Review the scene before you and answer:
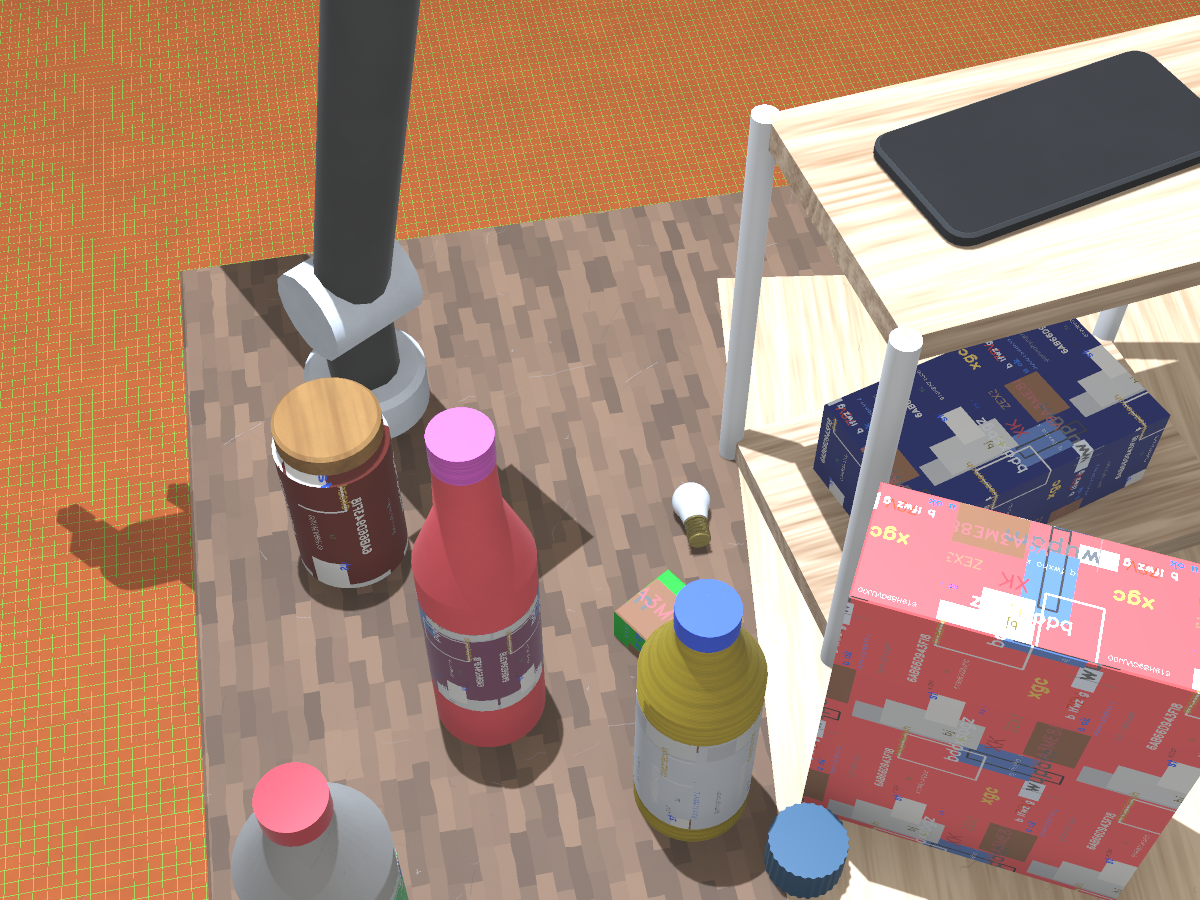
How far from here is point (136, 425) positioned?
6.015 ft

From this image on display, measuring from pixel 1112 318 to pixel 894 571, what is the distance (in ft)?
1.30

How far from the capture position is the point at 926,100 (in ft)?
2.44

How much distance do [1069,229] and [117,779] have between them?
3.905 feet

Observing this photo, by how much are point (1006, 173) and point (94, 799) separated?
1186 mm

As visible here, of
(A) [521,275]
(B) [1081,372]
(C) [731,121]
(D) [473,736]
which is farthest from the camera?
(C) [731,121]

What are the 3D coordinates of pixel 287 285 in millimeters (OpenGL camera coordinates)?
(-178, 94, -875)

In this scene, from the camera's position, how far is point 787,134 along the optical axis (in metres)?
0.73

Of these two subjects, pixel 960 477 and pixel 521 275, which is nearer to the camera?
pixel 960 477

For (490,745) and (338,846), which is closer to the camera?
(338,846)

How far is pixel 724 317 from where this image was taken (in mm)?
1013

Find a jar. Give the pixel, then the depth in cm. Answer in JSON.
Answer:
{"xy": [339, 481], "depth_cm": 80.1}

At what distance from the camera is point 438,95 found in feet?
7.25

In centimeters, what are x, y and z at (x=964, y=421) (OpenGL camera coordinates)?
(20.4, 1.6, -85.8)

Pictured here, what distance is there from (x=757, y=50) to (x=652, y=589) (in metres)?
1.58

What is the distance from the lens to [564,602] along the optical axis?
878mm

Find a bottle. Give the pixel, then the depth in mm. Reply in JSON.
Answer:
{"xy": [698, 715], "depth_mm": 689}

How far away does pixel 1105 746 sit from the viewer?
2.171 feet

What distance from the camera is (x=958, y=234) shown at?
2.218ft
